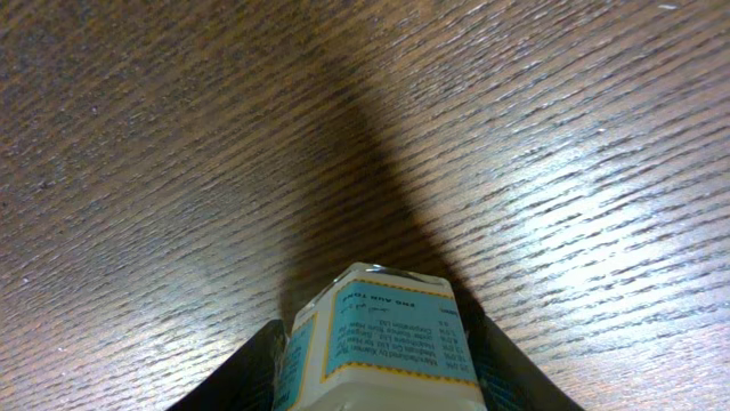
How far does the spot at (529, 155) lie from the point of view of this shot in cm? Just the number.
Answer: 7.5
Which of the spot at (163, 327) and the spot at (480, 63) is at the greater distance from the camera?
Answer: spot at (163, 327)
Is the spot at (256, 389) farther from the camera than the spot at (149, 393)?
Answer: No.
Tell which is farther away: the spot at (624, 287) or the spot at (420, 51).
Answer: spot at (624, 287)
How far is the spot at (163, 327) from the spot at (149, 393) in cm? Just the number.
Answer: 3.1
